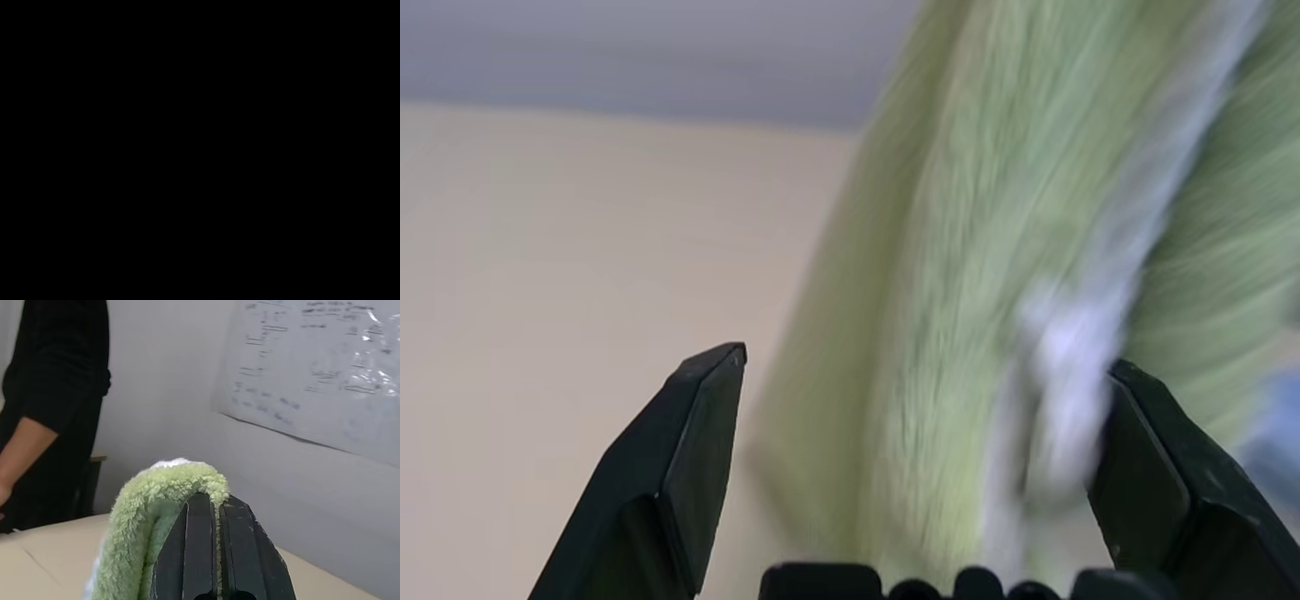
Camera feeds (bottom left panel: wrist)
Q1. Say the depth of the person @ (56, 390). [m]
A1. 0.74m

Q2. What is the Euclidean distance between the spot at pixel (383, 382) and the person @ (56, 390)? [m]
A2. 1.09m

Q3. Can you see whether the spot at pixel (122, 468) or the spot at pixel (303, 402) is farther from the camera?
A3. The spot at pixel (122, 468)

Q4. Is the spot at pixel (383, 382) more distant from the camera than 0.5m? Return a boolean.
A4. True

